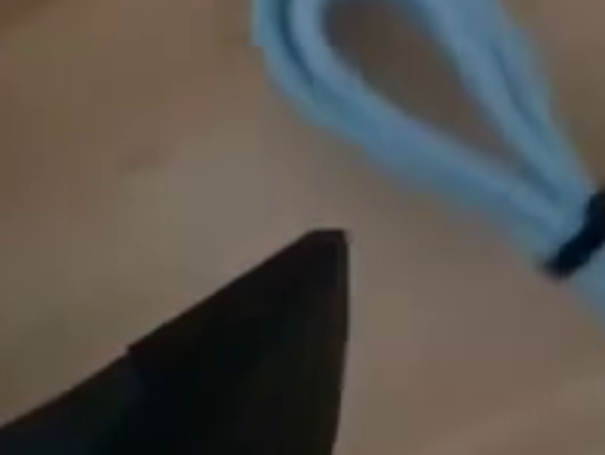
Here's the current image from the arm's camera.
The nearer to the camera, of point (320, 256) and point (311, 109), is point (320, 256).
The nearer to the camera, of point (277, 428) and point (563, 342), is point (277, 428).
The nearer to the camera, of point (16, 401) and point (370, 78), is point (370, 78).
